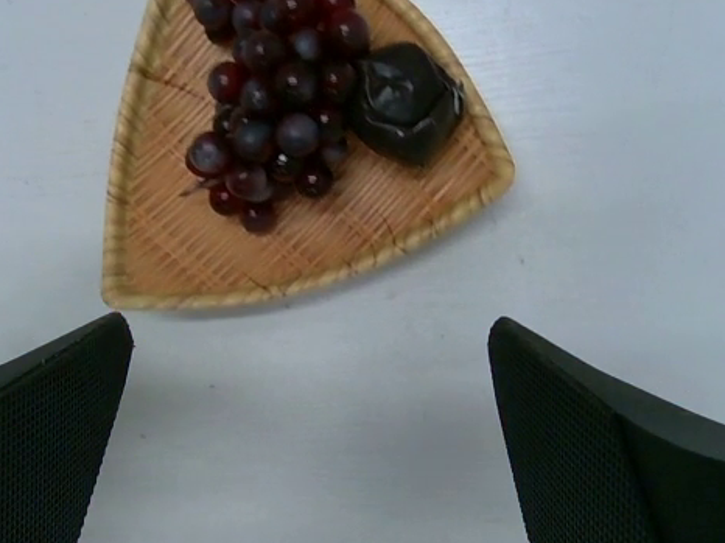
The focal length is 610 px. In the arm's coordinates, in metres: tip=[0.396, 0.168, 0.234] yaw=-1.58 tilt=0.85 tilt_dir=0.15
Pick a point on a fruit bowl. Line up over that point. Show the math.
Fruit bowl: at (175, 255)
Where the gripper would land: (386, 269)
Offset right in the image ≈ -0.116 m
Offset up in the image ≈ 0.008 m
Image right, in the arm's axes = (cos(yaw), sin(yaw)) = (cos(-1.58), sin(-1.58)) = (-0.009, -1.000)
Image up, in the arm's axes = (-sin(yaw), cos(yaw)) = (1.000, -0.009)
Move = offset right × image right + offset up × image up = -0.116 × (-0.009, -1.000) + 0.008 × (1.000, -0.009) = (0.009, 0.116) m
Target = tip + move = (0.396, 0.168) + (0.009, 0.116) = (0.405, 0.284) m
Length of the move = √(0.009² + 0.116²) = 0.116 m
Lined up before the move (within 0.02 m)? 0.116 ≥ 0.02, so no
